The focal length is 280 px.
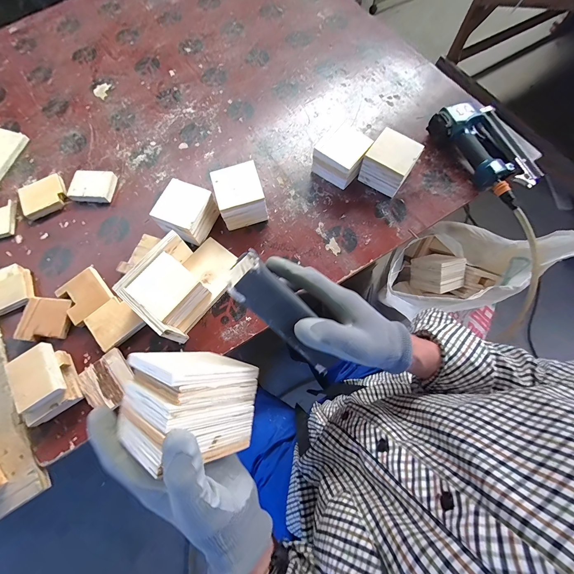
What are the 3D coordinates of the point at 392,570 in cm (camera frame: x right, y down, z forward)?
(7.2, 19.3, 19.2)

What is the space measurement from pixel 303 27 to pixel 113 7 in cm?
54.7

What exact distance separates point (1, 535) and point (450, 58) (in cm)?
263.7

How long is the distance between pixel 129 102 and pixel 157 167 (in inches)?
8.74

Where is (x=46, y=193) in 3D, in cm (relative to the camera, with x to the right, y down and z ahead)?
(-53.2, -20.7, 62.7)

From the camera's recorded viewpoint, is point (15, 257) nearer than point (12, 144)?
Yes

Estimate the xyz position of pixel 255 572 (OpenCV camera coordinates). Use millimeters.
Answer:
(-27, 251, 249)

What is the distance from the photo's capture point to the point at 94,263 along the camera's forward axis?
0.589m

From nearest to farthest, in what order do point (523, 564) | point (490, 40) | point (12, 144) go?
point (523, 564) < point (12, 144) < point (490, 40)

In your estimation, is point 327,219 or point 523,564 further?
point 327,219

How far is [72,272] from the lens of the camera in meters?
0.585

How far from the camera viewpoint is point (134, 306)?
1.518ft

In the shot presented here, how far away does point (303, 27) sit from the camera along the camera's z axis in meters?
0.772

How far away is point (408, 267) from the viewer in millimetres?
792

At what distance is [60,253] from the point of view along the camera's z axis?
0.601 m

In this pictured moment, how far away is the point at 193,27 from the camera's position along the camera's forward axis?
2.559ft

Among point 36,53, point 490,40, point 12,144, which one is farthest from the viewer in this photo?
point 490,40

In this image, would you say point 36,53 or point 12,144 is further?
point 36,53

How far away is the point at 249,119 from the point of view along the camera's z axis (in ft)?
2.264

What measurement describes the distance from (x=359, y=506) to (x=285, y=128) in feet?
2.370

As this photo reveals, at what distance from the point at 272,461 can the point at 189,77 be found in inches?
36.54

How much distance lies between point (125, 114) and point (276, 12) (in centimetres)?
50.8

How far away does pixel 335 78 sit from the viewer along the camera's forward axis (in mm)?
719
